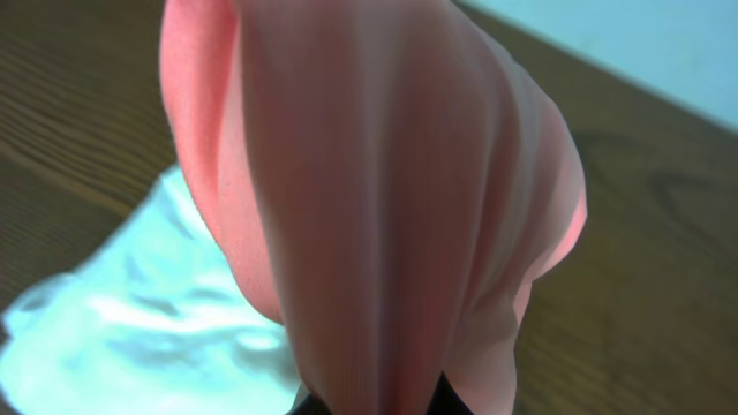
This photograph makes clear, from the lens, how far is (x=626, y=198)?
0.341 metres

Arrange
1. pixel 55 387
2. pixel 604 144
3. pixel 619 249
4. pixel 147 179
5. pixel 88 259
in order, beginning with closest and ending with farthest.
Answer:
pixel 55 387 → pixel 88 259 → pixel 147 179 → pixel 619 249 → pixel 604 144

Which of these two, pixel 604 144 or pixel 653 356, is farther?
pixel 604 144

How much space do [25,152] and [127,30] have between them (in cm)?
13.7

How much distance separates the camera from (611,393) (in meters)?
0.288

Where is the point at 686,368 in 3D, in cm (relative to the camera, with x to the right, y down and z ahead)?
(25.4, 13.0, 30.0)

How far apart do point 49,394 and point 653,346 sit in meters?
0.401

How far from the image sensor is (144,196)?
29.4cm

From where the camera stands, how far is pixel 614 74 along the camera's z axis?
382mm

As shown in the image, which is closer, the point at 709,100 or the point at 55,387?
the point at 55,387

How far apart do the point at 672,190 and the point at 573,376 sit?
0.203 metres

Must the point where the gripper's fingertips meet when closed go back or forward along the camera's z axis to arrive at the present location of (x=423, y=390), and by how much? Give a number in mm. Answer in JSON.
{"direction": "back", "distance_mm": 34}

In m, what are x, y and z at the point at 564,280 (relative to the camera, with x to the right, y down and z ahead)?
(0.161, 0.061, 0.311)

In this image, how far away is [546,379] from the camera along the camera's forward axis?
0.286m

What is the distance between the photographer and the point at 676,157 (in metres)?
0.360

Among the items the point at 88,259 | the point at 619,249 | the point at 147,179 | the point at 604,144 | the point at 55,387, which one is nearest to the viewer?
the point at 55,387

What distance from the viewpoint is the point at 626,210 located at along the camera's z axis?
1.107ft

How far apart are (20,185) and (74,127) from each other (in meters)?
0.059

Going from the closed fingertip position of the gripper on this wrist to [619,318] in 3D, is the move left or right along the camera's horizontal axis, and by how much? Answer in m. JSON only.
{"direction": "right", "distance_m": 0.205}

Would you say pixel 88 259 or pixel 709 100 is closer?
pixel 88 259

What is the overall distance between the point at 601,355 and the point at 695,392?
8.0 cm

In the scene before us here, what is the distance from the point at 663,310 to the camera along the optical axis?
31.2 cm

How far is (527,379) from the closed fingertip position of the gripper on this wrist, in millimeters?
244

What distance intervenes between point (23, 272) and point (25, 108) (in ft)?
0.456

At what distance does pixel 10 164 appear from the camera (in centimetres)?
29.3

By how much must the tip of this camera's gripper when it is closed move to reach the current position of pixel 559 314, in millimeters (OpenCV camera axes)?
(153, 52, 207)

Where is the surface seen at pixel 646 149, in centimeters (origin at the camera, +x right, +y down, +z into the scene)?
(26.5, -5.7, 35.9)
